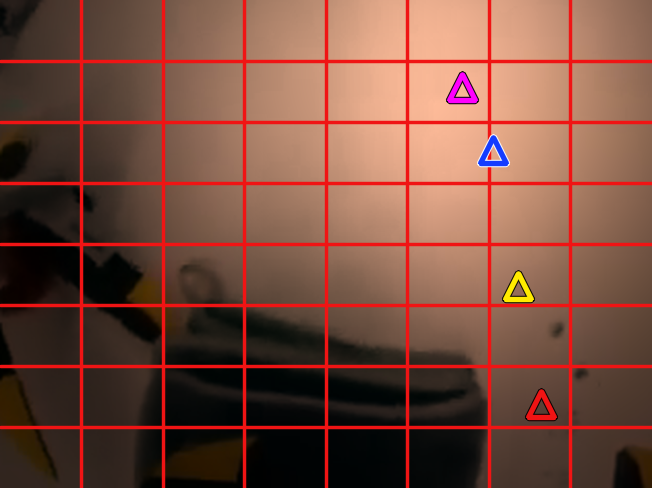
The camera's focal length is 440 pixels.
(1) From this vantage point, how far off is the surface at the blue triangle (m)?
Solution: Roughly 0.282 metres
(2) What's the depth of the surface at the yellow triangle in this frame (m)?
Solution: Roughly 0.257 metres
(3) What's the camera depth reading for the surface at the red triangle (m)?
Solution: Roughly 0.237 metres
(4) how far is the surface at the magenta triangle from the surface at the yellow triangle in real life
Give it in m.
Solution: Roughly 0.150 metres
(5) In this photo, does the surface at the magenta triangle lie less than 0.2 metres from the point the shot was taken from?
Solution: No
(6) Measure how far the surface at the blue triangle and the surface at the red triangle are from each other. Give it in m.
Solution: Roughly 0.175 metres
